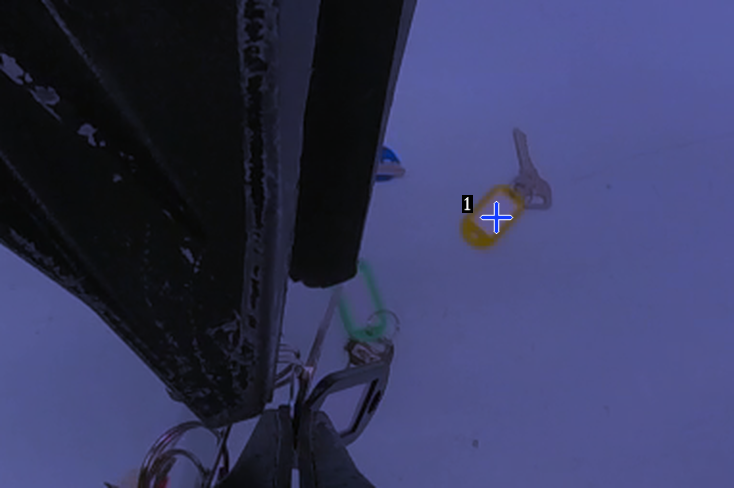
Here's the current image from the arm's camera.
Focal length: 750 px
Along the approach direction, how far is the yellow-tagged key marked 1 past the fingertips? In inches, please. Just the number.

9.5

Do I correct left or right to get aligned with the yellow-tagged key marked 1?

right

